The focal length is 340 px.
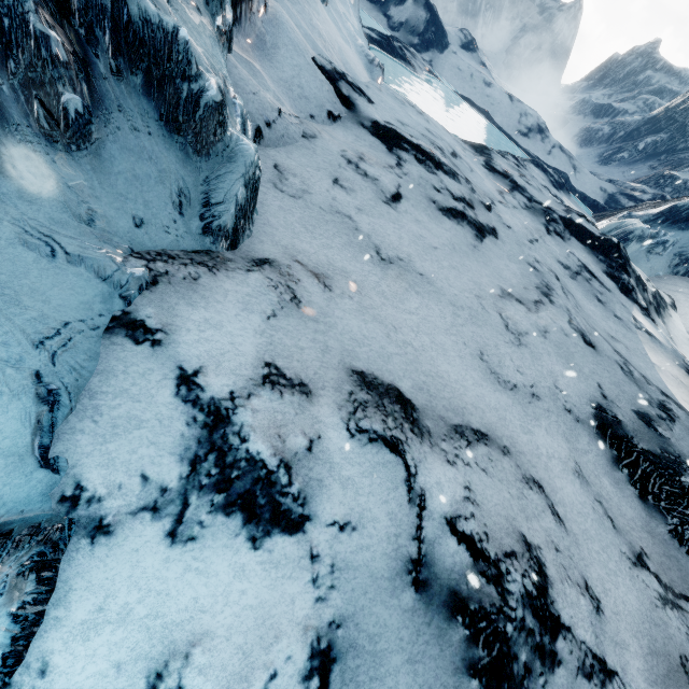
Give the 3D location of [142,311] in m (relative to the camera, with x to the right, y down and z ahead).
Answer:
(-1.72, -0.28, 2.93)

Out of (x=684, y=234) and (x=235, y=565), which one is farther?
(x=684, y=234)

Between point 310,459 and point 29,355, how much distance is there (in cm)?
209

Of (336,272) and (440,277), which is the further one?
(440,277)

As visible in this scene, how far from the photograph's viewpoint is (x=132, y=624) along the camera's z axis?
76.4 inches

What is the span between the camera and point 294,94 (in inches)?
305

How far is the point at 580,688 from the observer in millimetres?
3041

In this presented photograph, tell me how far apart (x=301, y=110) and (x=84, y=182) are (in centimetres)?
621

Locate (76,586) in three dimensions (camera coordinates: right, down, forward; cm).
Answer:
(-150, 136, 193)

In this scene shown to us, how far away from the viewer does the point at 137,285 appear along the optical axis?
2.94 meters

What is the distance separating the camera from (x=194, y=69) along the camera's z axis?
11.7ft

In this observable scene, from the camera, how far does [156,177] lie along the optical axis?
11.4 feet

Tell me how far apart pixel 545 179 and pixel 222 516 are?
31.5 m

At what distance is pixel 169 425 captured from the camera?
100.0 inches

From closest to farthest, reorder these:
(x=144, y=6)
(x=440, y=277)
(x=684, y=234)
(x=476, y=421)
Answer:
1. (x=144, y=6)
2. (x=476, y=421)
3. (x=440, y=277)
4. (x=684, y=234)

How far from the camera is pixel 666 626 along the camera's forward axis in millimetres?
4074

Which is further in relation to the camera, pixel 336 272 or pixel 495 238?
pixel 495 238

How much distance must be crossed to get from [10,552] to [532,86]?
106486 millimetres

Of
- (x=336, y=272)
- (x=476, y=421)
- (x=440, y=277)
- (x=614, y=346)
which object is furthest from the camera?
(x=614, y=346)

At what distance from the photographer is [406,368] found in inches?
178

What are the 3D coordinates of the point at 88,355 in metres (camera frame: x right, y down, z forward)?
(-1.89, 0.08, 2.54)

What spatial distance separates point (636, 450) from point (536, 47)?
10483 cm

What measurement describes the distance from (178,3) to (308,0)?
910 cm
